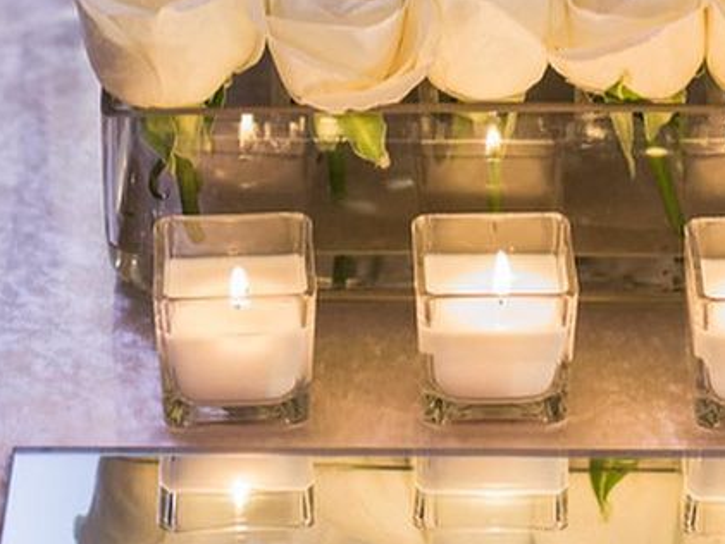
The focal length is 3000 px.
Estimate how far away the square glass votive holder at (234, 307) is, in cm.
125.3
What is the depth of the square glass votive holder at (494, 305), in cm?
126.1
